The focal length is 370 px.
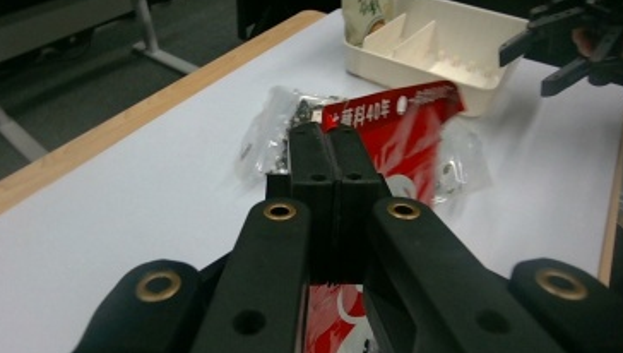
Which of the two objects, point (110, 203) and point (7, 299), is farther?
point (110, 203)

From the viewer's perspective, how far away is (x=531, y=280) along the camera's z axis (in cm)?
6.1

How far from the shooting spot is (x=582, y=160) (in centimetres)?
45.7

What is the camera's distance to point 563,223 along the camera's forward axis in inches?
15.24

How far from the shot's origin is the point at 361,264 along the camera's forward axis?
93 millimetres

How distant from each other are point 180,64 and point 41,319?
1.71m

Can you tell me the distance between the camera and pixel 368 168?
94mm

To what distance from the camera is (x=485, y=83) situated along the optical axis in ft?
1.84

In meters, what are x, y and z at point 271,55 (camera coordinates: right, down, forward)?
(-0.067, -0.200, 0.610)

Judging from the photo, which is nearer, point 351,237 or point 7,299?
point 351,237

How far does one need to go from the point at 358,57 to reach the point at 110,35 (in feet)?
6.74

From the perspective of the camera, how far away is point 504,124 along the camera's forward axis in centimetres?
50.2

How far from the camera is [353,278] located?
9.5cm

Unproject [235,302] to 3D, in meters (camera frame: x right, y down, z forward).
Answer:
(-0.011, 0.019, 0.055)

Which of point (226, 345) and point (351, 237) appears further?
point (351, 237)

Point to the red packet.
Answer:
(413, 136)

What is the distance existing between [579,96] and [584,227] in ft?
0.87

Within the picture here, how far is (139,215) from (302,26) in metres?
0.51
